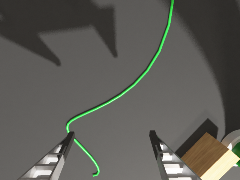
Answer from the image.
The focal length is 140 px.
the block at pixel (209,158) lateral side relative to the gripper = Right.
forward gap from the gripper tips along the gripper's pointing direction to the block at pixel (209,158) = 8 cm.
